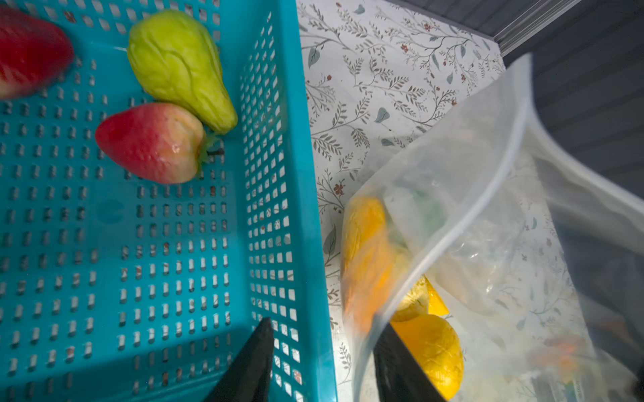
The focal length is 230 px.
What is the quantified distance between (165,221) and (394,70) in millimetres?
361

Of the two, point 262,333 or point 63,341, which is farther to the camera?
point 63,341

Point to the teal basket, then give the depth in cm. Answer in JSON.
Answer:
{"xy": [299, 173], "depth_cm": 13.7}

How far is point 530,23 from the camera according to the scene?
0.506 meters

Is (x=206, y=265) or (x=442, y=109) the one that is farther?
(x=442, y=109)

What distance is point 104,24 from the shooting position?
0.187 meters

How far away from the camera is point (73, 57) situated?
182 mm

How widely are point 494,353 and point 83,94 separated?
53.6cm

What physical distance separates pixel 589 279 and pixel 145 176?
0.744 m

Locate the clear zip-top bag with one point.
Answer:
[487, 167]

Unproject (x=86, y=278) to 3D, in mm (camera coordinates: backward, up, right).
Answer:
(-165, -53, -173)

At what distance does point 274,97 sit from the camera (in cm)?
16.4

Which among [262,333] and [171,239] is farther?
[171,239]

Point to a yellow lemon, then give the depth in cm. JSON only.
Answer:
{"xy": [431, 351], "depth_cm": 16.1}

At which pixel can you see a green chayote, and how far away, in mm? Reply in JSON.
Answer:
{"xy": [180, 66], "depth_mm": 168}

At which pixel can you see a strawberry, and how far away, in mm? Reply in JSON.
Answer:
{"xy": [152, 142], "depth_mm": 157}

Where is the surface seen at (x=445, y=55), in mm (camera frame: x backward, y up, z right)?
(-420, 254, 229)

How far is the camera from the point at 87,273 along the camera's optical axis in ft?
0.544

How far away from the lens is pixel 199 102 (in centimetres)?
18.8

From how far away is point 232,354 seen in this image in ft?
0.627

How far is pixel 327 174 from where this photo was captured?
0.268 meters

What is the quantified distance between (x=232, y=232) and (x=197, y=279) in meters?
0.045
